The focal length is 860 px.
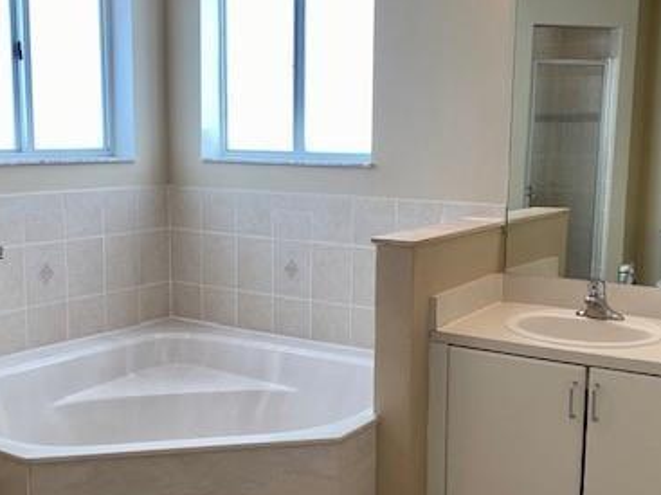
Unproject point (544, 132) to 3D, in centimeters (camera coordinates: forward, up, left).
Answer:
(285, 38, -71)

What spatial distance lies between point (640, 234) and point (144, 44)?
2.17 metres

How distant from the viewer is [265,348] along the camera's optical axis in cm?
343

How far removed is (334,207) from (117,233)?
0.93 m

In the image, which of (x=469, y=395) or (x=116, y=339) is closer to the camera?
(x=469, y=395)

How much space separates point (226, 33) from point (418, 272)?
5.94ft

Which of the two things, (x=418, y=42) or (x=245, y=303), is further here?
(x=245, y=303)

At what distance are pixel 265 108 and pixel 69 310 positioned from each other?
1.18 meters

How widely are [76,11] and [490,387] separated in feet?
7.49

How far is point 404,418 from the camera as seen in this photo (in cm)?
244

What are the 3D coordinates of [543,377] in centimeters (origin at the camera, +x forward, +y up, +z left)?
(230, -35, -57)

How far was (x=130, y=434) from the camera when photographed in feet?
10.5

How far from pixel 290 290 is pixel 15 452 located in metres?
1.53

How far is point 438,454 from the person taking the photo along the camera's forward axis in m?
2.50

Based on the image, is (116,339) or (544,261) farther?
(116,339)

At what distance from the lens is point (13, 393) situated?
2998mm

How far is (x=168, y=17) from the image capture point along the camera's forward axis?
3730 mm

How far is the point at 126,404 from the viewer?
3213mm

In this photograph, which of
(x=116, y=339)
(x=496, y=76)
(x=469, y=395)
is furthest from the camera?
(x=116, y=339)

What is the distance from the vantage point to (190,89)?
12.2 ft

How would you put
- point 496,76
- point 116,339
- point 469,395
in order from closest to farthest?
point 469,395
point 496,76
point 116,339

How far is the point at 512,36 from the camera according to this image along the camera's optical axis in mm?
2904

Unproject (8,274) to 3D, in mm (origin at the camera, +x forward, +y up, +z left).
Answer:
(3183, -100, 1196)
